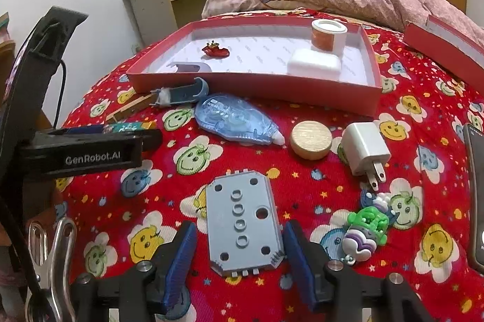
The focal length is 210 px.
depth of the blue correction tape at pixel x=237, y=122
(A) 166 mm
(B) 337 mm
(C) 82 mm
A
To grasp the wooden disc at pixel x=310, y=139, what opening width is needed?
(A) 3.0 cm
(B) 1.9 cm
A
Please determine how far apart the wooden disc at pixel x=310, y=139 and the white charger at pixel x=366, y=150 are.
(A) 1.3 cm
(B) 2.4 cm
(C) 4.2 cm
C
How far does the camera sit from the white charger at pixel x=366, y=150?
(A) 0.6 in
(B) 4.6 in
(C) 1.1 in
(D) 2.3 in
B
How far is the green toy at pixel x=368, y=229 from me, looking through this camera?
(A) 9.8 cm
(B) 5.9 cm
A
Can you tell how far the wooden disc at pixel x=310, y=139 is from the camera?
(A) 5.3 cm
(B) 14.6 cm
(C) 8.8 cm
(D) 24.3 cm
B
